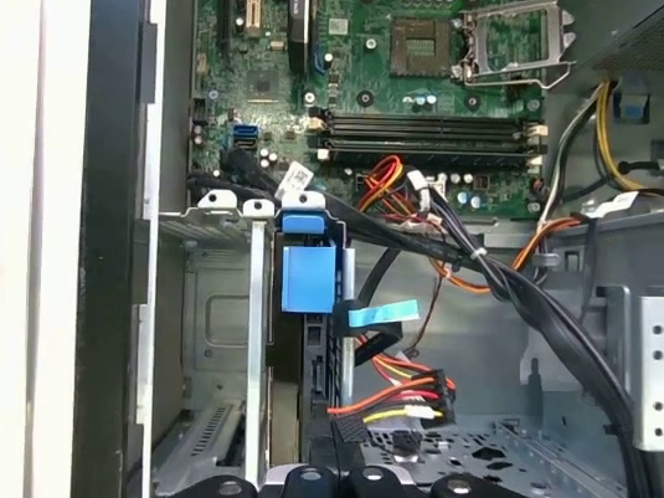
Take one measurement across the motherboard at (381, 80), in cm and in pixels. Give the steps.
Actual span ≈ 23.9 cm
Endpoints: (193, 76), (538, 84)
Apparent span = √((538 - 193)² + (84 - 76)²) = 345 px
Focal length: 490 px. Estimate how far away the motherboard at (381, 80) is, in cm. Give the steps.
Depth = focal length · actual span / apparent span = 490 · 23.9 / 345 = 33.9 cm
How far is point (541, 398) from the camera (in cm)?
34.3
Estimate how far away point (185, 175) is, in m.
0.323
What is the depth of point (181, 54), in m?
0.310
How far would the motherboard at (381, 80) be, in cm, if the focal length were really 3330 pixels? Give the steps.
Depth = focal length · actual span / apparent span = 3330 · 23.9 / 345 = 230.7 cm
